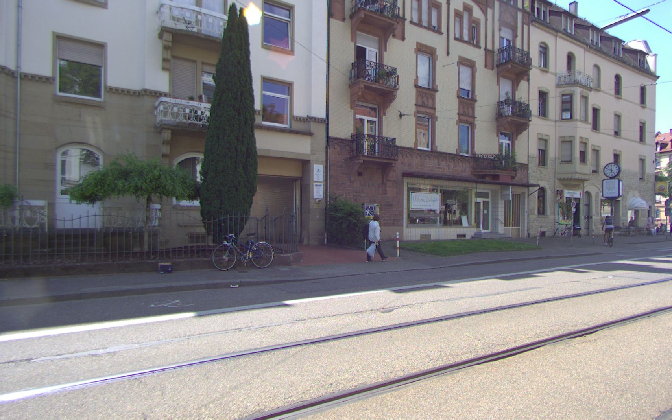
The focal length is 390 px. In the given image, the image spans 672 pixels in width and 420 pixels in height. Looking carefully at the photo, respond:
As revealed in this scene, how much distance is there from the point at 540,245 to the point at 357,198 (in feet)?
31.4

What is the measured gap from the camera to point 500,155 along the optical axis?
2472 centimetres

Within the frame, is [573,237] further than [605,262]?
Yes

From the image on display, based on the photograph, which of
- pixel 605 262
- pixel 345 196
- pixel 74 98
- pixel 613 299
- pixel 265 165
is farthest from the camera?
pixel 345 196

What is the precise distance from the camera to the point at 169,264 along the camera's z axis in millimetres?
9938

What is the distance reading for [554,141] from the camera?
2891cm

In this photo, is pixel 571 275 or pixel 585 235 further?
pixel 585 235

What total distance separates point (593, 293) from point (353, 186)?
13.4m

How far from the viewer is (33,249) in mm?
10457

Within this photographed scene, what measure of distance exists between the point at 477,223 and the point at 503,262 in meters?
12.7

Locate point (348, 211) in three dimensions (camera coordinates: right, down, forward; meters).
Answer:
(0.56, 0.06, 17.21)

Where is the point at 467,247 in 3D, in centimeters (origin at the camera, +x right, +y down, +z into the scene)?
(551, 151, 1600)

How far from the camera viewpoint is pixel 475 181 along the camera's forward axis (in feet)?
80.7

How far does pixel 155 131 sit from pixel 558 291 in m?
14.3

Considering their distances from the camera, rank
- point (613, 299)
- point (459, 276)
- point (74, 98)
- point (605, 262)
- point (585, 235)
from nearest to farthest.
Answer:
point (613, 299), point (459, 276), point (605, 262), point (74, 98), point (585, 235)

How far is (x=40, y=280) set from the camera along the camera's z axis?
7933 mm

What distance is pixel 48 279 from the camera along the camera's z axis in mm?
8207

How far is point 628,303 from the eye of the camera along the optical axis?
658 centimetres

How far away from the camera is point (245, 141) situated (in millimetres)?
11516

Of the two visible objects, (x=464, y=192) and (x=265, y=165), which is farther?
(x=464, y=192)

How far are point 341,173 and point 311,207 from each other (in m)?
2.48

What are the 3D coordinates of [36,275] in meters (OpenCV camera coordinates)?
(-6.32, 1.34, 8.46)

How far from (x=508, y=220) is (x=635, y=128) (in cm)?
2191
